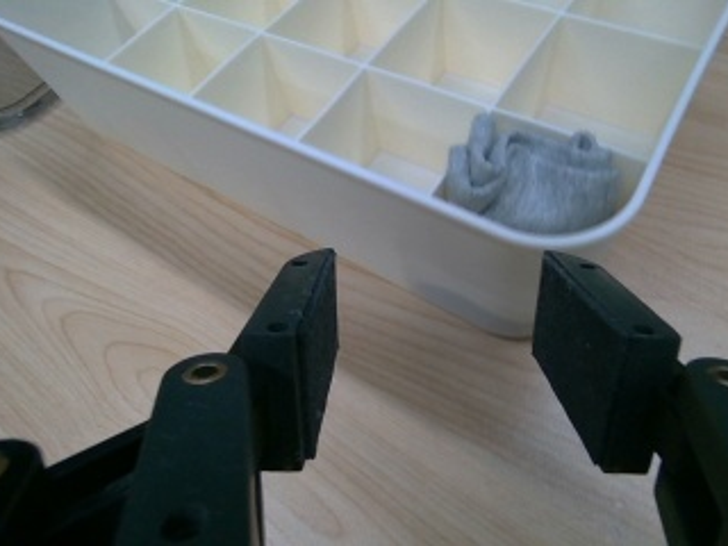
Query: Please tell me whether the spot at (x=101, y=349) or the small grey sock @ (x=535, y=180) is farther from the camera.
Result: the spot at (x=101, y=349)
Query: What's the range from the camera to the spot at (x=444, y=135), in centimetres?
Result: 20.4 centimetres
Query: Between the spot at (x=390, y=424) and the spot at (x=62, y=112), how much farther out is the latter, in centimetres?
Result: 12.3 centimetres
